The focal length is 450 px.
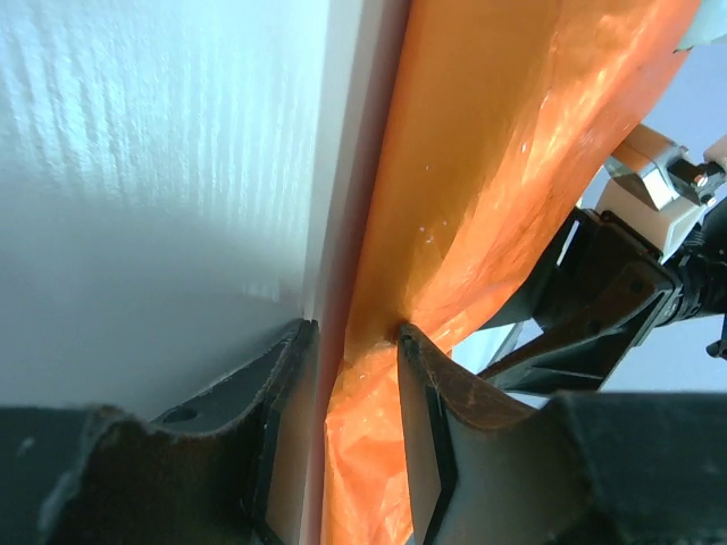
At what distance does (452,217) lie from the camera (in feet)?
0.43

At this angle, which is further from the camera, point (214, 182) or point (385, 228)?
point (385, 228)

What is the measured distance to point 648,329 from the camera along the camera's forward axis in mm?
254

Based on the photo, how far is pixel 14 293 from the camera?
71mm

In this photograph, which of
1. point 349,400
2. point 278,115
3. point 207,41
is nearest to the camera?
point 207,41

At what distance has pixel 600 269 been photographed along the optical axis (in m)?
0.28

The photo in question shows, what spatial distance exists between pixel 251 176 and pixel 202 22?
0.03 metres

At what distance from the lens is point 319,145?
0.380ft

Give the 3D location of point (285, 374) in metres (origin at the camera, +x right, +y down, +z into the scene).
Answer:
(-0.017, 0.021, 0.096)

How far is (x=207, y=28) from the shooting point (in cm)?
7.8

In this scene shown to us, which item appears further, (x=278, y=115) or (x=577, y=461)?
(x=278, y=115)

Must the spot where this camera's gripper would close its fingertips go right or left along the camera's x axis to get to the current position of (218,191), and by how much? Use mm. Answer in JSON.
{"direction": "left", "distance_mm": 28}

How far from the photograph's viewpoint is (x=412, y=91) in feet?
0.39

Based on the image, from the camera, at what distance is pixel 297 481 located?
0.11 m

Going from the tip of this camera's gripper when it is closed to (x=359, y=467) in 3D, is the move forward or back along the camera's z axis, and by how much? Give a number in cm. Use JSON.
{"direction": "forward", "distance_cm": 4.6}

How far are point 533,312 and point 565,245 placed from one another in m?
0.06

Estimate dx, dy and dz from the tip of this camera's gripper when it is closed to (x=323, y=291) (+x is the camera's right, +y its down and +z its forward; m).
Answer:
(-0.010, -0.013, 0.000)

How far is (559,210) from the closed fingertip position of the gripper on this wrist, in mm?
104

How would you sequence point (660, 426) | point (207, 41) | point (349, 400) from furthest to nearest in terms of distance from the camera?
point (349, 400)
point (207, 41)
point (660, 426)

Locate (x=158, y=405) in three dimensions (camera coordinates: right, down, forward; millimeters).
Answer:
(-50, 32, 107)

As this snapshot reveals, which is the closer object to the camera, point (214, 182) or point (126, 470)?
point (126, 470)

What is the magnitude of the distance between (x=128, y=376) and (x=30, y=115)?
56mm

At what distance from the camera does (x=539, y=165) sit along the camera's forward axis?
0.447 feet

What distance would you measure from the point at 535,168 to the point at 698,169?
152 millimetres

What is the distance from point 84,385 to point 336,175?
3.15 inches

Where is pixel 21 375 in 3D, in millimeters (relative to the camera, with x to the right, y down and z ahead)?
(-60, 17, 77)
